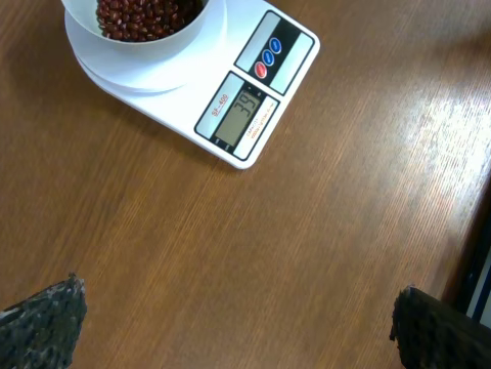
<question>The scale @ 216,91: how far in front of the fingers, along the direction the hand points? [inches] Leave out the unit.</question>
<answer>9.4</answer>
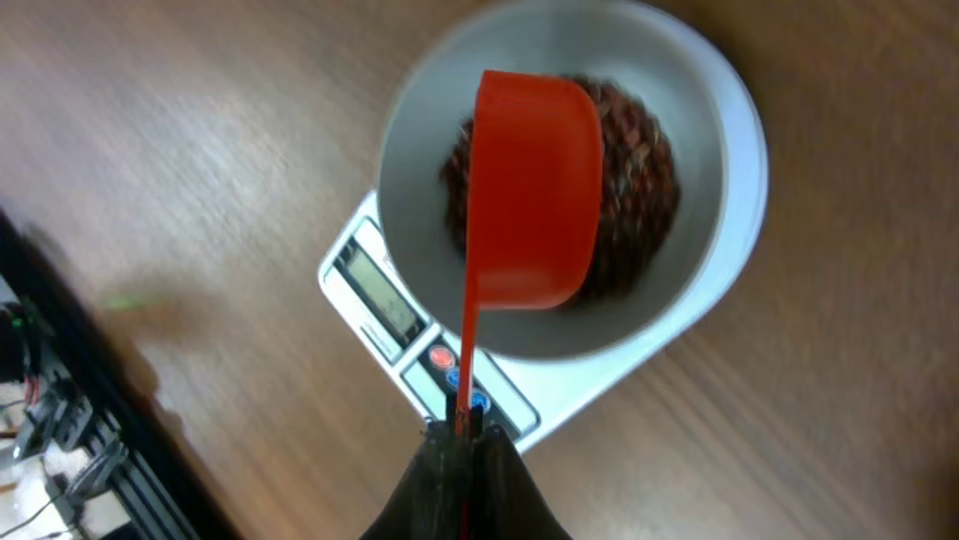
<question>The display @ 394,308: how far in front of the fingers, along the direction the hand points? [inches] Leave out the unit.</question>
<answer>6.4</answer>
